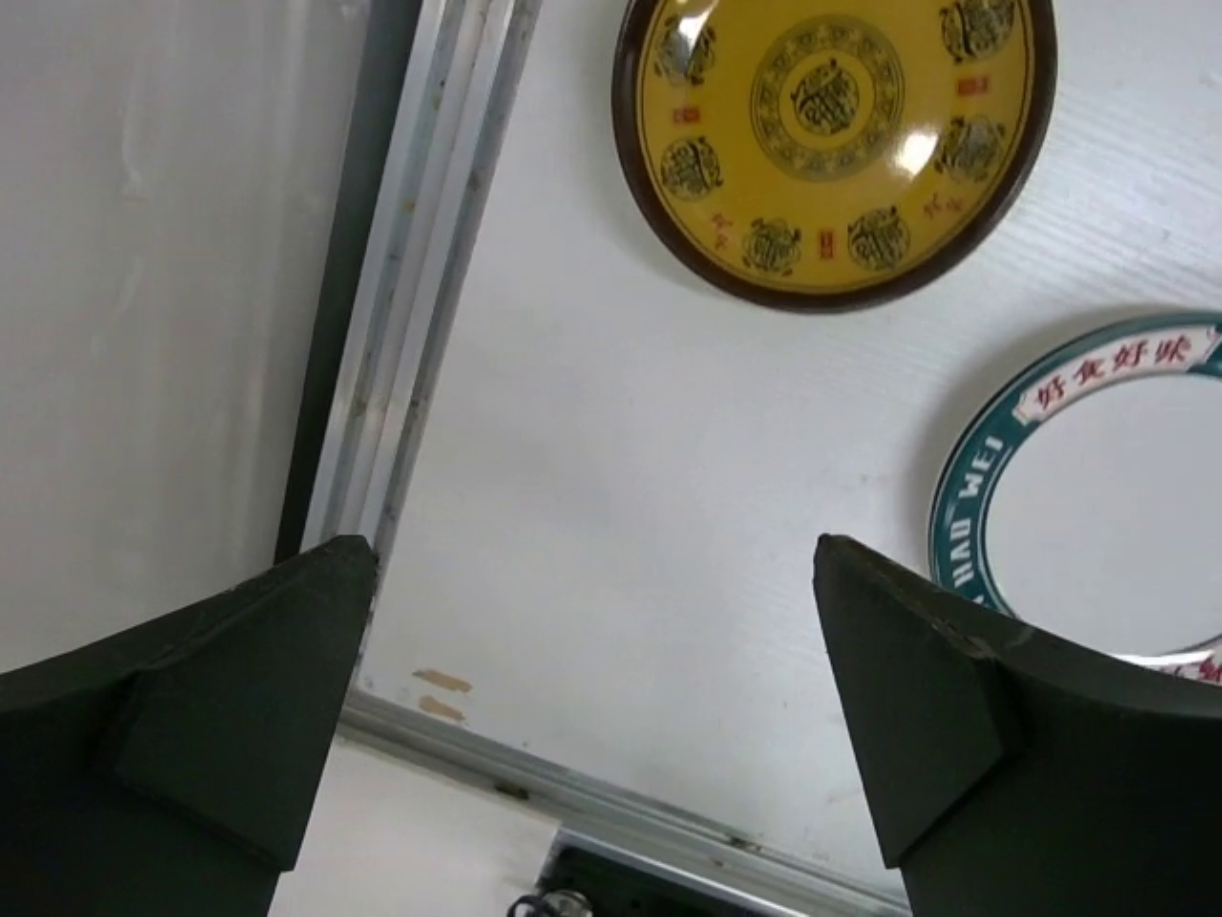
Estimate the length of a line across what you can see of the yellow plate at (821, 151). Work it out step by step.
Physical size ≈ 14.7 cm
Opposite edges: (619, 155), (1035, 155)
Size in pixels = 1035 − 619 = 416 px
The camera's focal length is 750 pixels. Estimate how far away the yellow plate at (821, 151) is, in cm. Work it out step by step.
Depth = focal length × physical size / size in pixels = 750 × 14.7 / 416 = 26.5 cm
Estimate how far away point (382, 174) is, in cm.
34.1
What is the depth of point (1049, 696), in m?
0.069
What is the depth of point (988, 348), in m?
0.311
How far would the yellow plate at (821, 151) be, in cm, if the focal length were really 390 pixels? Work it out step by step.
Depth = focal length × physical size / size in pixels = 390 × 14.7 / 416 = 13.8 cm
